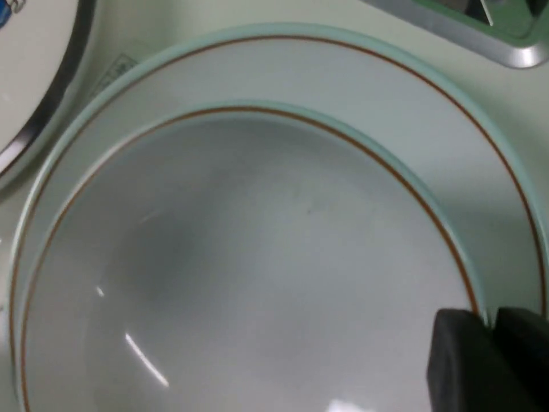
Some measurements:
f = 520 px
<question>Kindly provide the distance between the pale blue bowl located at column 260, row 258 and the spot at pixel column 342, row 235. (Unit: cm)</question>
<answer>3.0 centimeters.</answer>
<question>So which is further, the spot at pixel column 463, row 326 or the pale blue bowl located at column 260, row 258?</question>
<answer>The pale blue bowl located at column 260, row 258.</answer>
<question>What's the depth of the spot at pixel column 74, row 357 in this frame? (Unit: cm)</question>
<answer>17.7 centimeters.</answer>
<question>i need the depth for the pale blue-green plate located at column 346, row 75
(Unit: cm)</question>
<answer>18.9 centimeters.</answer>
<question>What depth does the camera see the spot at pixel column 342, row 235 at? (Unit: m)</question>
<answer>0.171 meters.</answer>
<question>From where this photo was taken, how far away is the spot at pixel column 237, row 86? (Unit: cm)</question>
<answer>19.6 centimeters.</answer>
